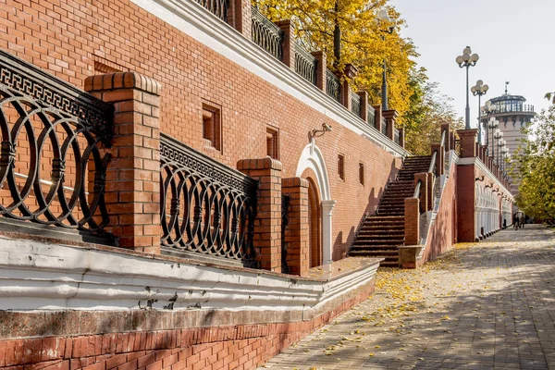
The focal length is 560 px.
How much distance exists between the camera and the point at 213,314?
185 inches

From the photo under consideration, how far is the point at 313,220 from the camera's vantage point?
15.1 m

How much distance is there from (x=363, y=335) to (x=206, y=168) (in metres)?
3.76

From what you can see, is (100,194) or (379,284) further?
(379,284)

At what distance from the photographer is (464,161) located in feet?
103

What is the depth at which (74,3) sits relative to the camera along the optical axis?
6293 millimetres

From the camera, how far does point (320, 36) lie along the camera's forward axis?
21844mm

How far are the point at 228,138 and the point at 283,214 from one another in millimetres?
3220

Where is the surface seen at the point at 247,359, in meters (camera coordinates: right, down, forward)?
(-0.30, 1.72, 5.48)

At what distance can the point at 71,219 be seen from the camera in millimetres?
3379

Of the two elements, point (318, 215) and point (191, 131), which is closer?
point (191, 131)

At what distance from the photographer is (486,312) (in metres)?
9.23

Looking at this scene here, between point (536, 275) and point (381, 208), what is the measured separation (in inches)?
313

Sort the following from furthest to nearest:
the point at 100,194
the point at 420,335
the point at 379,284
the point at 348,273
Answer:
the point at 379,284, the point at 348,273, the point at 420,335, the point at 100,194

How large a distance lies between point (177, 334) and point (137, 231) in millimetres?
891

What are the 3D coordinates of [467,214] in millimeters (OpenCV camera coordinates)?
(10742, 1647, 31438)

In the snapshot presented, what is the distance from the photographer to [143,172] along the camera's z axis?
12.6 ft

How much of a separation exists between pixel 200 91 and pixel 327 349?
4517 millimetres

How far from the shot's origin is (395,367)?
5809 mm

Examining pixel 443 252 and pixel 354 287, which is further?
pixel 443 252

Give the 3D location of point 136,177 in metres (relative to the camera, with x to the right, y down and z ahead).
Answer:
(-0.95, -0.05, 3.74)

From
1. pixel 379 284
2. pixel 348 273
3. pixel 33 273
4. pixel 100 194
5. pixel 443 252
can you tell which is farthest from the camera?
pixel 443 252

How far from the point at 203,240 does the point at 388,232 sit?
15.0 m
